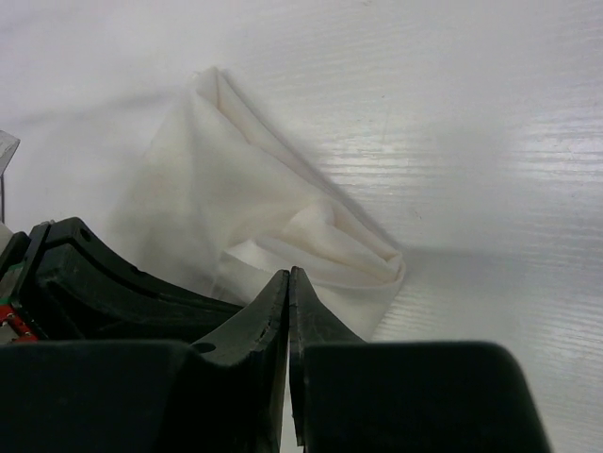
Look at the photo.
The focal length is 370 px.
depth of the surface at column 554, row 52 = 0.153 m
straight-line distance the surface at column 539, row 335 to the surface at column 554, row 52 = 0.123 m
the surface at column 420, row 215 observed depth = 0.184 m
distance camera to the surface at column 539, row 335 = 0.170 m
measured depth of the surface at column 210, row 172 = 0.226 m
